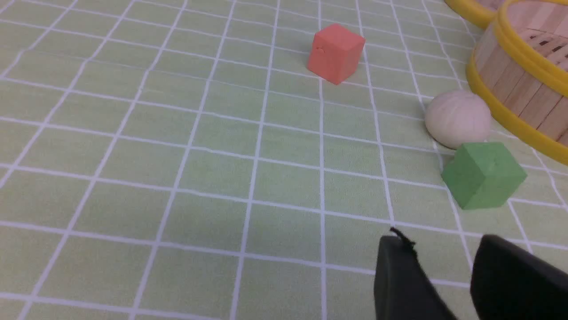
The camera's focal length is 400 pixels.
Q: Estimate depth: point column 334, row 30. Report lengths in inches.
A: Roughly 14.3 in from the viewpoint.
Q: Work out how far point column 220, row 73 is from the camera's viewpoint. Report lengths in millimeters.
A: Roughly 348 mm.
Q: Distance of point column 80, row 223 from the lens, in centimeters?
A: Depth: 22.3 cm.
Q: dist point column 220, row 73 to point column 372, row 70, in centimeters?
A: Estimated: 15.2 cm.
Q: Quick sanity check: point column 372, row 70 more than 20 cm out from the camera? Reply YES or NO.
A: YES
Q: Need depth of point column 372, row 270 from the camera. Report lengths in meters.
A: 0.237 m, roughly.
